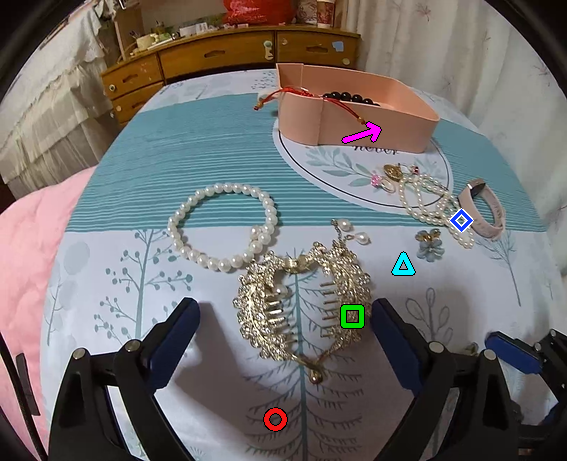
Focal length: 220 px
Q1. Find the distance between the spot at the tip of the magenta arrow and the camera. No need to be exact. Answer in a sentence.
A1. The spot at the tip of the magenta arrow sits about 170 mm away.

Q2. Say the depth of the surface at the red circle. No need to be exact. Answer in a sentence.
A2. I'd estimate 85 mm.

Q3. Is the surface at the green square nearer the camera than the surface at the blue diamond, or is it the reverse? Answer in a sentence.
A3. Pretty sure it's the surface at the green square.

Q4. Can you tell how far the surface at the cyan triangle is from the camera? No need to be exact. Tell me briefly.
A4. 129 mm from the camera.

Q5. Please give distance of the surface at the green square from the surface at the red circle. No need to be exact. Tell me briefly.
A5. approx 71 mm

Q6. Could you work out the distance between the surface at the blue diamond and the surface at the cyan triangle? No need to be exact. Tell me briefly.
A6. 90 mm

